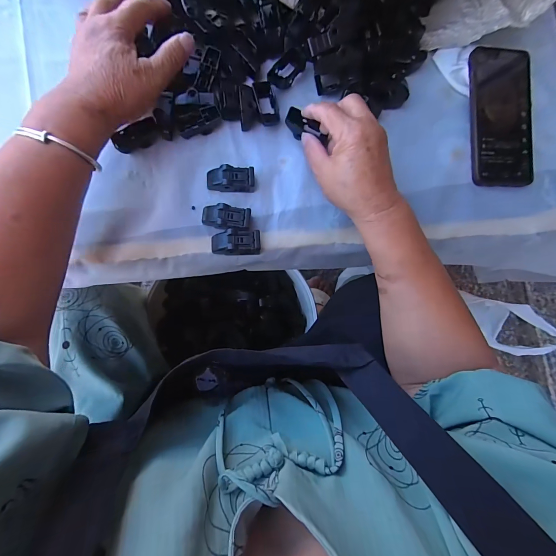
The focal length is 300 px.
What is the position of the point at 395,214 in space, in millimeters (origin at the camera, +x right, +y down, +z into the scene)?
(112, -61, 286)

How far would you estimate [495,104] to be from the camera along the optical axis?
37.2 cm

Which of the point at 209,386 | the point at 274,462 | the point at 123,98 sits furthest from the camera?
the point at 209,386

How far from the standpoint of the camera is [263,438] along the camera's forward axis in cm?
23.2

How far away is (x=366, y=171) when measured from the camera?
275 millimetres

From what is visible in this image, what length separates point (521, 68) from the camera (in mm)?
373

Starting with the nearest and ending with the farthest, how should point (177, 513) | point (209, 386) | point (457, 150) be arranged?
point (177, 513)
point (209, 386)
point (457, 150)

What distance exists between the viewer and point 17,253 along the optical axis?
0.207 m

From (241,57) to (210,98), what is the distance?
62 millimetres

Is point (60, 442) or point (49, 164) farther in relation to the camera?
point (49, 164)

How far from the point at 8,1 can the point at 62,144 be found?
0.235 m

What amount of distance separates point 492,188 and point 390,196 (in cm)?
17.7

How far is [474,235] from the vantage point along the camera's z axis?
36.0 cm

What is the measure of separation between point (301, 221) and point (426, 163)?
173 mm

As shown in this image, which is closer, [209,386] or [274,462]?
[274,462]

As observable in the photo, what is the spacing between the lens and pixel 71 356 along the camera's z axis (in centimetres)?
34.8

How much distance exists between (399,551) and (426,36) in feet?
1.679

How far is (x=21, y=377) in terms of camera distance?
0.573 ft

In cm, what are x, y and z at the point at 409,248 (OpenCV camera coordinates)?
(12.6, -2.8, 28.7)

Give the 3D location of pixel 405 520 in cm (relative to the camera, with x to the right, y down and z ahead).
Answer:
(7.0, 13.4, 16.5)

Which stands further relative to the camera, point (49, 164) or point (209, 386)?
point (209, 386)

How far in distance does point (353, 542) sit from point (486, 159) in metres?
0.409

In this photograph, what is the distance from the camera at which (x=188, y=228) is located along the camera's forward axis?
0.311 meters
